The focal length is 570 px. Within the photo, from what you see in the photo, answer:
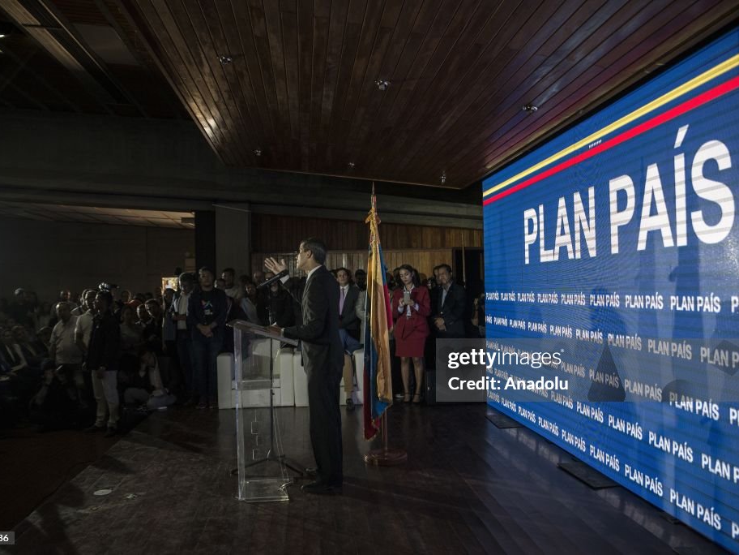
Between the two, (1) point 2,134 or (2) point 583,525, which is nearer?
(2) point 583,525

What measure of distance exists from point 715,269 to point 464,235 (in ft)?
30.3

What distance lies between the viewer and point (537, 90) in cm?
438

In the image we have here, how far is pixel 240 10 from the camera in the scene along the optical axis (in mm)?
3358

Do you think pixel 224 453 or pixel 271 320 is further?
pixel 271 320

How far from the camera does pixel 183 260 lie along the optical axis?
1511 cm

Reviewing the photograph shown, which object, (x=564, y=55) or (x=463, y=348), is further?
(x=463, y=348)

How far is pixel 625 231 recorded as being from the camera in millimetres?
3960

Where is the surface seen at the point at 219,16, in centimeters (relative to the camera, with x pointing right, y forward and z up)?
(-92, 346, 160)

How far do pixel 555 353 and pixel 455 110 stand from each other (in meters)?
2.28

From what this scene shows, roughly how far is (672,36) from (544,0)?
947mm

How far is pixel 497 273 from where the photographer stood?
6.45 m

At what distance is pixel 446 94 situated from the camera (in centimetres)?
456

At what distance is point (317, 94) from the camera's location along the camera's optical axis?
185 inches

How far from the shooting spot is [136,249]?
1489cm

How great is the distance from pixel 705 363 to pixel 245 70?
3.64m

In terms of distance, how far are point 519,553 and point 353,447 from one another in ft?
7.60

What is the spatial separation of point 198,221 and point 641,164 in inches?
346

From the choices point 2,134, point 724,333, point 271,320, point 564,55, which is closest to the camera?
point 724,333

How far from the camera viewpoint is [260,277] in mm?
9650

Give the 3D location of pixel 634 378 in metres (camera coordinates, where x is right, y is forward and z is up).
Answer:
(1.77, 3.83, -0.68)

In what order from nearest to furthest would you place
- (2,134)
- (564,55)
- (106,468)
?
1. (564,55)
2. (106,468)
3. (2,134)

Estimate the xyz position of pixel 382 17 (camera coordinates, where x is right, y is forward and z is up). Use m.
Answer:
(0.07, 3.37, 1.54)
